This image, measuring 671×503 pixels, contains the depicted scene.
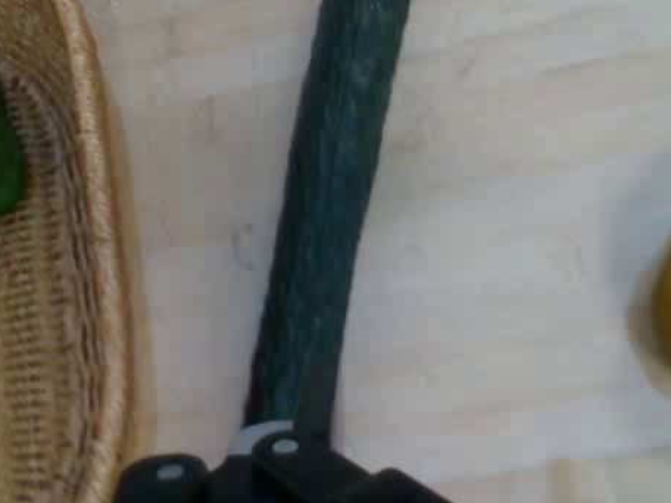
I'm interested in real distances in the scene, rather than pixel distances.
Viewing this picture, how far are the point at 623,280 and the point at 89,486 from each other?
0.741 feet

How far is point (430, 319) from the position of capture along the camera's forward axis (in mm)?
381

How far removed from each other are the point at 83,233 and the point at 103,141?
78 millimetres

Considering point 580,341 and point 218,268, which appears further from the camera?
point 218,268

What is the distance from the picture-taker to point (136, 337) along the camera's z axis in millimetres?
403

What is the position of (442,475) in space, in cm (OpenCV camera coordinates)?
(4.3, 9.1, 36.2)

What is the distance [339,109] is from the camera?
0.372m

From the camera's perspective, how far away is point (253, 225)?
40.7cm

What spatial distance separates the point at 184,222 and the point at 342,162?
0.288ft

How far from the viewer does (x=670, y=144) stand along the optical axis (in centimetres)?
38.1

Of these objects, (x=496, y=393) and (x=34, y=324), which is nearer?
(x=496, y=393)

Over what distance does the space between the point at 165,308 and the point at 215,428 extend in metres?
0.059

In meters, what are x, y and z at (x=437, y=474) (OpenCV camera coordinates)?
(0.041, 0.090, 0.363)

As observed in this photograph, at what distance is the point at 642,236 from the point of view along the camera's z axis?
373mm

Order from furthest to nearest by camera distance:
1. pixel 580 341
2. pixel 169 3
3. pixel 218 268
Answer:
pixel 169 3, pixel 218 268, pixel 580 341

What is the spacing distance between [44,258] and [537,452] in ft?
0.770

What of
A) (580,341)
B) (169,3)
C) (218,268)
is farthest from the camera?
(169,3)

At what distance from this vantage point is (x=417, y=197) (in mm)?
396

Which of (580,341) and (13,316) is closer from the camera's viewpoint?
(580,341)

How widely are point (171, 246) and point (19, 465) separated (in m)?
0.113

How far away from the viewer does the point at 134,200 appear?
421 mm

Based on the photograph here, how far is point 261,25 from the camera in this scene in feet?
1.421

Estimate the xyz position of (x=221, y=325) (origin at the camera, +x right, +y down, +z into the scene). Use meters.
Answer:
(-0.050, 0.033, 0.397)
